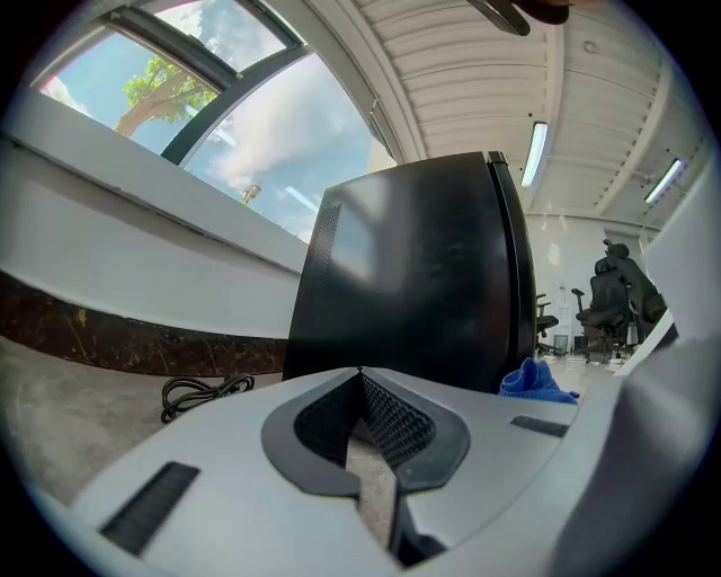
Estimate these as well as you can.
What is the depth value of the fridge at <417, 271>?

~225 mm.

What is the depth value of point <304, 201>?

~938 mm.

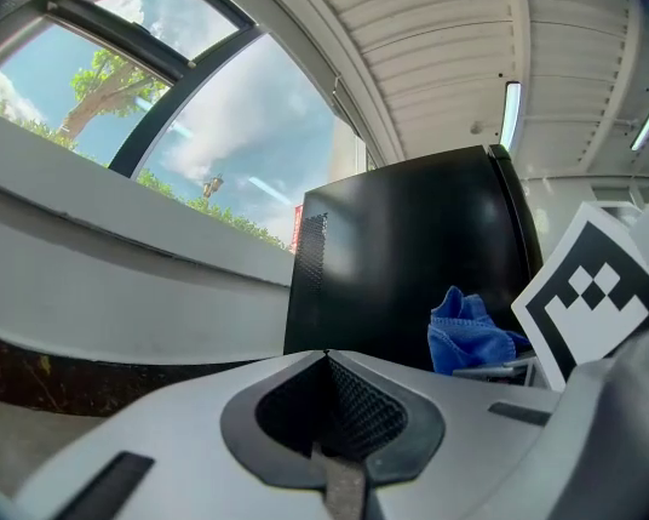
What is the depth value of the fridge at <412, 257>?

~231 mm.

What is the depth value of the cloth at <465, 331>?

~142 mm.

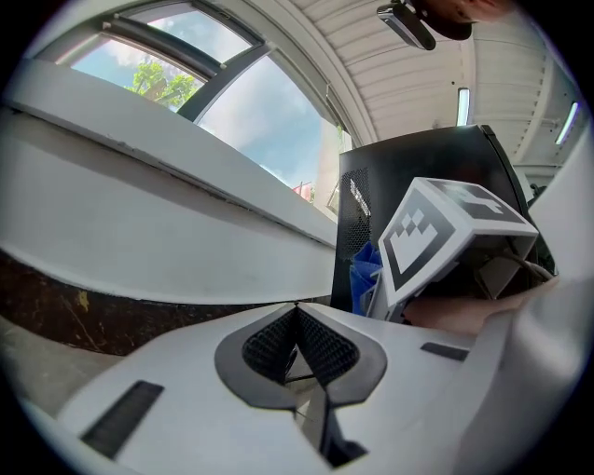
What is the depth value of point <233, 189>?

~237 mm.

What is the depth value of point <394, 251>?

~92 mm.

